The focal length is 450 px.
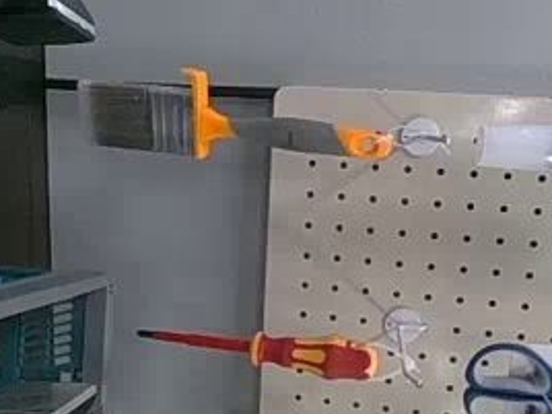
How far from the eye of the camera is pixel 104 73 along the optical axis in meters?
0.485

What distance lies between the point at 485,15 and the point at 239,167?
0.275 metres

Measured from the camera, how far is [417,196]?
0.393 meters

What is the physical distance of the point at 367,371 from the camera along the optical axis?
1.090 feet

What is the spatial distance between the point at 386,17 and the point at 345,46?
0.153 feet

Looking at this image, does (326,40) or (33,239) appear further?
(33,239)

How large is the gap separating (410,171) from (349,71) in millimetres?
119

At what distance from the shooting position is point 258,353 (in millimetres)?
353

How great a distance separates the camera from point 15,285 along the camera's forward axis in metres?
0.309

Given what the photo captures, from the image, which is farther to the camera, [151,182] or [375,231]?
[151,182]

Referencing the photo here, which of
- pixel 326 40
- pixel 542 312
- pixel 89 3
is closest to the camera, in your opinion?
pixel 542 312

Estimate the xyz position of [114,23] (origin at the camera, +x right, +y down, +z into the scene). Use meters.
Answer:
(-0.163, -0.187, 0.475)

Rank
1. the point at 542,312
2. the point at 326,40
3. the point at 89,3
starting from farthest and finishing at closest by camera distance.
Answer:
1. the point at 89,3
2. the point at 326,40
3. the point at 542,312

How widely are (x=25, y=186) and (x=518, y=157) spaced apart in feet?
1.572

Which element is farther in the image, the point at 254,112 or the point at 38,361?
the point at 254,112

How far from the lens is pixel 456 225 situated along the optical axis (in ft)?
1.272

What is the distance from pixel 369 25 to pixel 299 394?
14.43 inches

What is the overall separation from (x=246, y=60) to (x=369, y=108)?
139mm

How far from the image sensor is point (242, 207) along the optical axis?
1.530ft

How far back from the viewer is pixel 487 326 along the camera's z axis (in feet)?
1.284

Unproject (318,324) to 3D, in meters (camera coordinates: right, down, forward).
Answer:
(0.042, 0.114, 0.427)

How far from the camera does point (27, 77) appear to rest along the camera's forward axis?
1.612 feet

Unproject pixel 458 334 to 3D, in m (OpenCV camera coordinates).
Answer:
(0.169, 0.119, 0.398)
